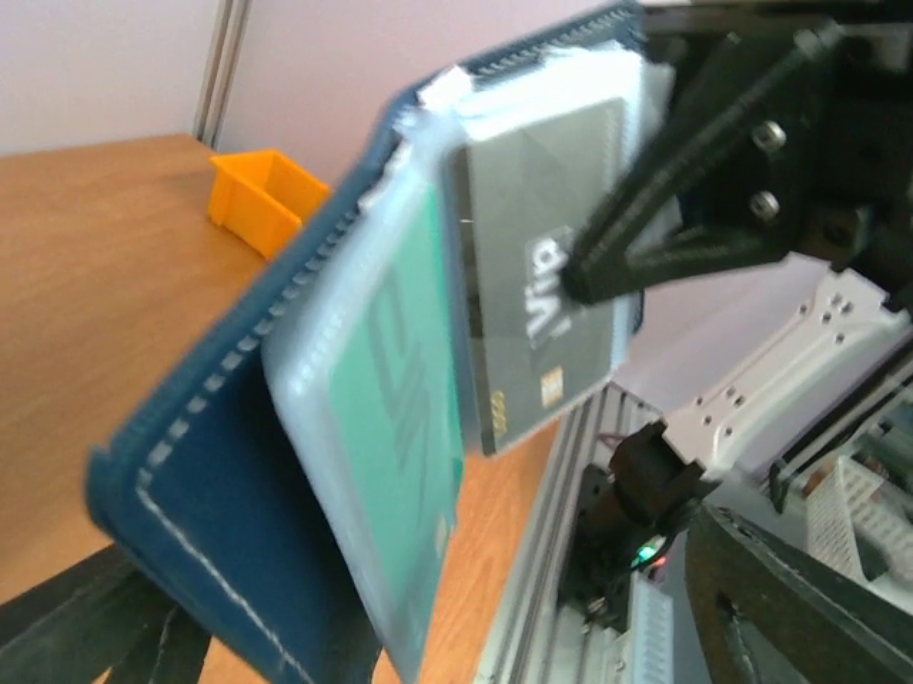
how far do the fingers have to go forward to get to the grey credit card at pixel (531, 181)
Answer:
About 5.2 centimetres along the axis.
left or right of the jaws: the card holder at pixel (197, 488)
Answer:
Left.
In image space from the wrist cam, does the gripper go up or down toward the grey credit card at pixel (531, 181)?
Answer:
Up in the wrist-cam view.
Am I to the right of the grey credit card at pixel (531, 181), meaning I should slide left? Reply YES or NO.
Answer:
NO
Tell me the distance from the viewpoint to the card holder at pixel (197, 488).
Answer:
That's 5.7 centimetres.
